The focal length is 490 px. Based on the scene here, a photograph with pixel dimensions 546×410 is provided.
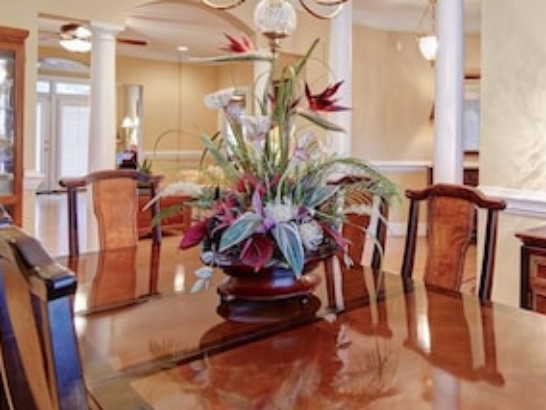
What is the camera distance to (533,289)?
202 centimetres

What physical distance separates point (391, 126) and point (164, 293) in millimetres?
4919

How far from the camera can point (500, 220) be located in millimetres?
2669

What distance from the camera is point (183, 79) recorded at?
9.87 metres

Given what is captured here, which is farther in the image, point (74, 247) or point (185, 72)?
point (185, 72)

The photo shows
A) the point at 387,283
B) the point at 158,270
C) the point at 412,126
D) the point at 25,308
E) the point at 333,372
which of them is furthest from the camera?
the point at 412,126

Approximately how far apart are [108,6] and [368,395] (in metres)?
3.83

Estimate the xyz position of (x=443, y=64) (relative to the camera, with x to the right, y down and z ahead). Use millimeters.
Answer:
(1091, -901, 2905)

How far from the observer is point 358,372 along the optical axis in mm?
1080

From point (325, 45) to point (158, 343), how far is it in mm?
3506

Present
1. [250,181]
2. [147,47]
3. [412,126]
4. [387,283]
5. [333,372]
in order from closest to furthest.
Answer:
[333,372], [250,181], [387,283], [412,126], [147,47]

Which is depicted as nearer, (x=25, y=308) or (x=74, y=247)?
(x=25, y=308)

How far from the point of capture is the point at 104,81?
4324mm

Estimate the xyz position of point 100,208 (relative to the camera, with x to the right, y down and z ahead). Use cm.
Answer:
(-74, -1, 257)

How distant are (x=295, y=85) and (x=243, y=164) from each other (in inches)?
10.0

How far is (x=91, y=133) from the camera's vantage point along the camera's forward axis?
433 cm

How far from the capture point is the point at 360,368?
110cm

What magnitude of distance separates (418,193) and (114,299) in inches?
44.9

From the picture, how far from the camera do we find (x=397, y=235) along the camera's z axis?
6.06m

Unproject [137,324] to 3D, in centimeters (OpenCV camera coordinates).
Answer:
(-33, 30, 150)

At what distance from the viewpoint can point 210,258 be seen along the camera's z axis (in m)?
1.37

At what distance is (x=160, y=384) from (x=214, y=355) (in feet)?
0.46
